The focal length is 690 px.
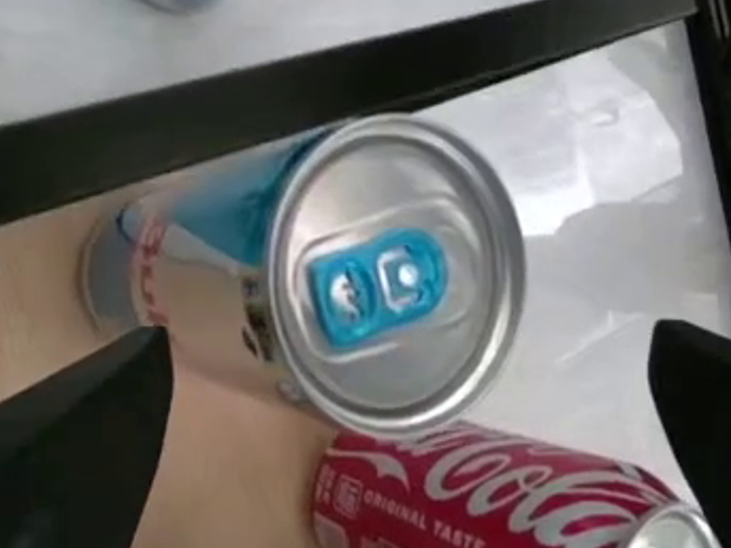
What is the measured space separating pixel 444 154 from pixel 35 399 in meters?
0.072

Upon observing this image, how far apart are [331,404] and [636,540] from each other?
9.9 centimetres

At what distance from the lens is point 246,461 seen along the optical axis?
0.235 metres

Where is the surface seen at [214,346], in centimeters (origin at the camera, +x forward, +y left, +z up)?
(12.2, 2.7, -1.3)

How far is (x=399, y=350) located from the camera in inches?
4.48

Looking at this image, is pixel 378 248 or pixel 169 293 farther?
pixel 169 293

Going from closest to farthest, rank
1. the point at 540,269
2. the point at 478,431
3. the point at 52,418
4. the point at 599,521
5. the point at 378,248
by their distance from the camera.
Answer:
the point at 52,418 → the point at 378,248 → the point at 599,521 → the point at 478,431 → the point at 540,269

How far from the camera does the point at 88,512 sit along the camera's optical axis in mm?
82

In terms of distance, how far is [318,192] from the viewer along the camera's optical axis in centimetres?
10.6

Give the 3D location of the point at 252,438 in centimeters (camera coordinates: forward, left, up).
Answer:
(23.6, 3.9, -5.6)

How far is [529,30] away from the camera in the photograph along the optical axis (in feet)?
0.412

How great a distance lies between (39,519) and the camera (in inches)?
2.84

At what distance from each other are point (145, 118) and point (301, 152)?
0.085 ft

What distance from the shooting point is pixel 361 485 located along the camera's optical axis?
0.226 metres

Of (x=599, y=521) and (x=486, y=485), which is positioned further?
(x=486, y=485)

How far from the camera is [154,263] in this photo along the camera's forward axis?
0.476ft

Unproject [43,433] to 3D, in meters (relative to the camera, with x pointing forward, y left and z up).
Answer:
(0.072, 0.034, -0.017)

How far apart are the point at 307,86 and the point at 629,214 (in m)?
0.376

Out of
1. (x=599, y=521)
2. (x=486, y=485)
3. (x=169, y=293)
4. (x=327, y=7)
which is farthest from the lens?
(x=327, y=7)

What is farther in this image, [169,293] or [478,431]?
[478,431]

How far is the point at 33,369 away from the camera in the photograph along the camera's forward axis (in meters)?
0.197

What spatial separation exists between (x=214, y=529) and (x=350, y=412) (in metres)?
0.144

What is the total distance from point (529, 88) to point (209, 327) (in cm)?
31.2
